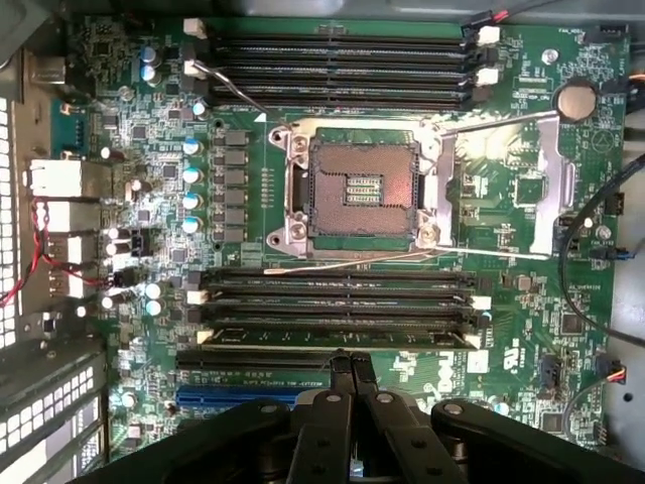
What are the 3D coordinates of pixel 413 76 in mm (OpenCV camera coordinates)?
(48, -90, 209)

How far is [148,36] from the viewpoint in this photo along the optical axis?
210 millimetres

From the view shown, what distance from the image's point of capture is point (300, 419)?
0.337 ft

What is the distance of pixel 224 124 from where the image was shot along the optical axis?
213 mm

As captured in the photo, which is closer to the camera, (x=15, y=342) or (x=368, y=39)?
(x=15, y=342)

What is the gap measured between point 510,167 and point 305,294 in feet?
0.43

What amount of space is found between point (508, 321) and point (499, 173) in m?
0.08

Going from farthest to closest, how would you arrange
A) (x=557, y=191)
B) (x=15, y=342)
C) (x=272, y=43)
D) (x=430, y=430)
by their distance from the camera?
(x=272, y=43) > (x=15, y=342) > (x=557, y=191) > (x=430, y=430)

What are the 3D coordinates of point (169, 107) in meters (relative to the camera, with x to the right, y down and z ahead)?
(-0.082, -0.075, 0.212)

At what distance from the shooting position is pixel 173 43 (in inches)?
8.27

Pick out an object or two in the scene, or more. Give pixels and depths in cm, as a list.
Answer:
- bare processor socket (362,191): 21.4 cm
- green motherboard (524,304): 21.9 cm

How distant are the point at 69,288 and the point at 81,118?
3.57 inches

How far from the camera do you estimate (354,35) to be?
20.8 centimetres

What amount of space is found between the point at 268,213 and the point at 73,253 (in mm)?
102

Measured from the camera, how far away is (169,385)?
22.3 cm

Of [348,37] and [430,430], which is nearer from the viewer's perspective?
[430,430]

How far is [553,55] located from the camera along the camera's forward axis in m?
0.21

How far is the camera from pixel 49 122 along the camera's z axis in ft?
0.65
